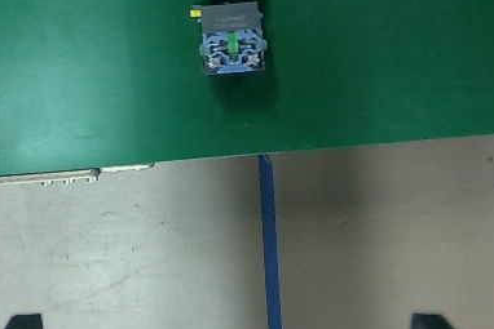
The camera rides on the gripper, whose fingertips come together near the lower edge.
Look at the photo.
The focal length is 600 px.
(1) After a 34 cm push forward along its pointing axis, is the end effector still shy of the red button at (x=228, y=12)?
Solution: No
